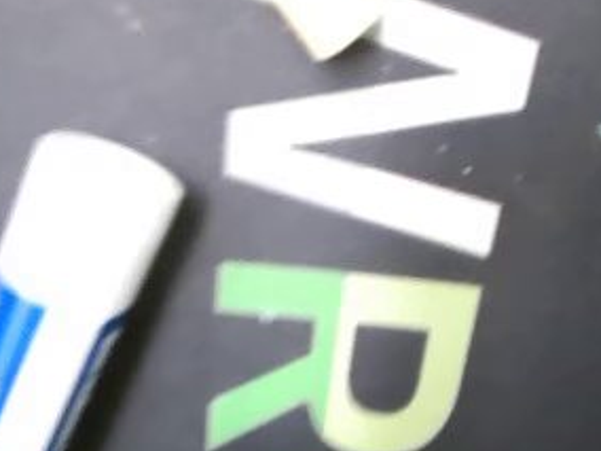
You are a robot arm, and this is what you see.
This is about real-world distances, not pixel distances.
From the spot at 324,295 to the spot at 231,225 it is 1.7 cm.
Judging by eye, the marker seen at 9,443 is 9.1 cm from the camera.
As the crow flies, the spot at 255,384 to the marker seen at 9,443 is 3.6 cm.
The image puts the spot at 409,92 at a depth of 9.6 cm.
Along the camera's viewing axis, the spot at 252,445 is 11.5 cm out.
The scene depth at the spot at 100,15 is 9.3 cm.
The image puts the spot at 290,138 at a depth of 9.8 cm.
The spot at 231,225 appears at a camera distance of 10.2 cm.
